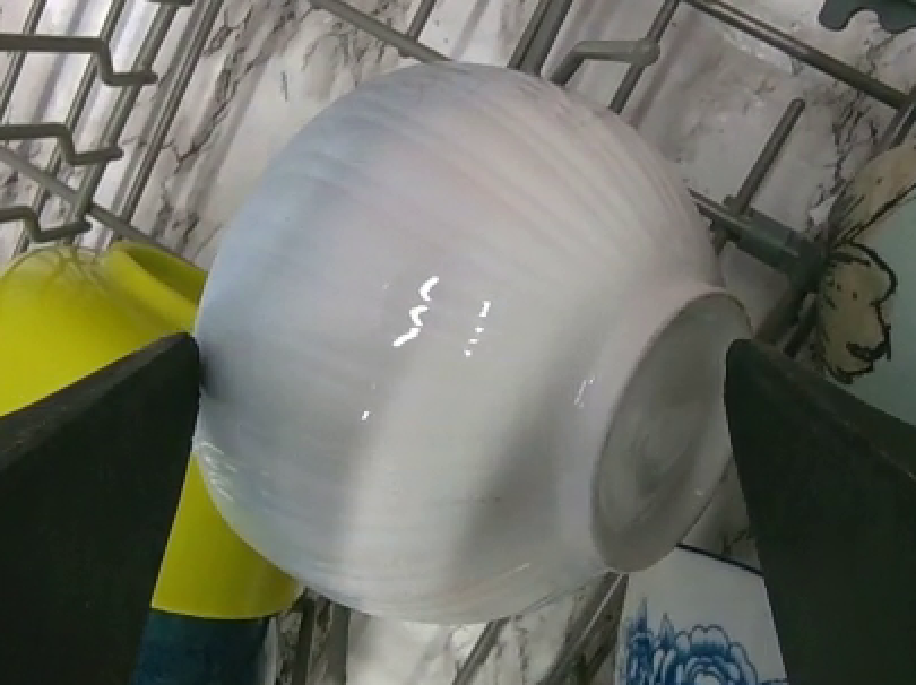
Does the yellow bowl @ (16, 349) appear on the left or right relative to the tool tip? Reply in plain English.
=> Compared with the jaws, the yellow bowl @ (16, 349) is off to the left.
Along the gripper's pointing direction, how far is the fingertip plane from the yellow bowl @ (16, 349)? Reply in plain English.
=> Moving straight along its axis, the tool tip reaches the level of the yellow bowl @ (16, 349) after 2.1 centimeters.
